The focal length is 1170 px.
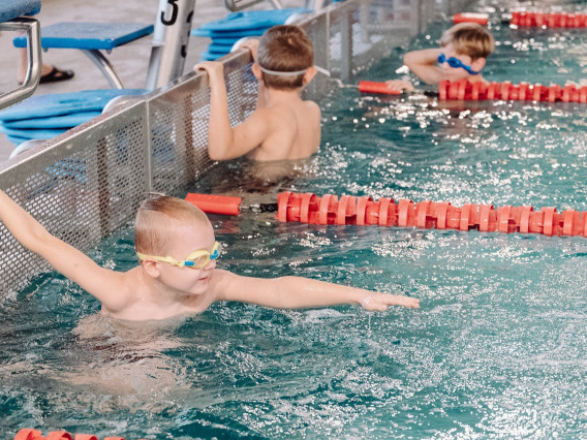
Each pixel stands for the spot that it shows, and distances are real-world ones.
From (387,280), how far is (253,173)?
117 cm

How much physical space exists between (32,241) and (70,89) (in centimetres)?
322

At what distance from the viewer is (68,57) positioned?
7.15 m

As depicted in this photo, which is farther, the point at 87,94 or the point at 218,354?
the point at 87,94

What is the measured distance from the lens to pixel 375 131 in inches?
215

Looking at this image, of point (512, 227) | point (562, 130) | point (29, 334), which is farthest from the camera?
point (562, 130)

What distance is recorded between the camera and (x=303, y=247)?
4045 mm

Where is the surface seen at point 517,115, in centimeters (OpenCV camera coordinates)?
(110, -52, 589)

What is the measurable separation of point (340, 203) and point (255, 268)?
0.59m

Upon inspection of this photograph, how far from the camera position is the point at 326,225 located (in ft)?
14.1

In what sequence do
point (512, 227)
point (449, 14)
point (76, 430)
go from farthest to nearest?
point (449, 14) > point (512, 227) > point (76, 430)

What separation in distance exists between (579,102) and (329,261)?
8.76ft

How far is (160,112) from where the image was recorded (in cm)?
424

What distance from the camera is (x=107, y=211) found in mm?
3975

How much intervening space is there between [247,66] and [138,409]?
94.7 inches

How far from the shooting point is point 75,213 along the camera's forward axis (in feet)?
12.3

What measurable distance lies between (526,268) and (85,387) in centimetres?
162

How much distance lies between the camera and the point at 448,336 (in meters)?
3.31

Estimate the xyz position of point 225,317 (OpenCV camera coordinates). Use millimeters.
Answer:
(-197, 284, 3383)

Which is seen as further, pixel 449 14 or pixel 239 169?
pixel 449 14

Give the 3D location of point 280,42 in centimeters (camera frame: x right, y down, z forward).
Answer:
(-5, -70, 466)

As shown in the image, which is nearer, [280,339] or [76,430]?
[76,430]

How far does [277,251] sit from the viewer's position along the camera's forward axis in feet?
13.1
